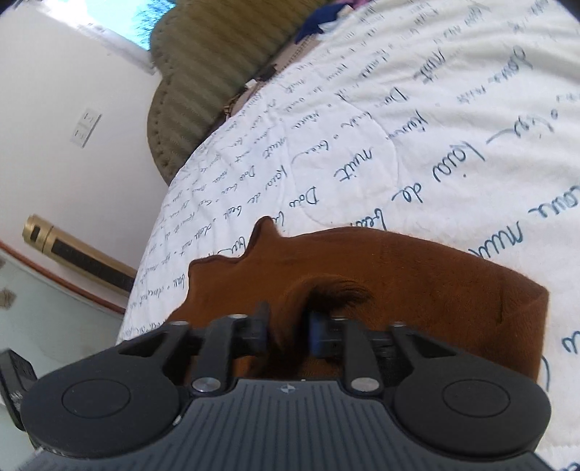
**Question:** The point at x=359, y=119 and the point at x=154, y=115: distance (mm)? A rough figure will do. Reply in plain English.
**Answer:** That's roughly 1067 millimeters.

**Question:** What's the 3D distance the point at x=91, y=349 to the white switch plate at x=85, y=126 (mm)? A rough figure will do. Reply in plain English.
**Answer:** approx 1001 millimeters

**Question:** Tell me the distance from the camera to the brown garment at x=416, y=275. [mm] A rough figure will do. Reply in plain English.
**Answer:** The camera is 137 millimeters from the brown garment at x=416, y=275.

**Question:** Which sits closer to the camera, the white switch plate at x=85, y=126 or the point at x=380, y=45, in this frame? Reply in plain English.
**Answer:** The point at x=380, y=45 sits closer.

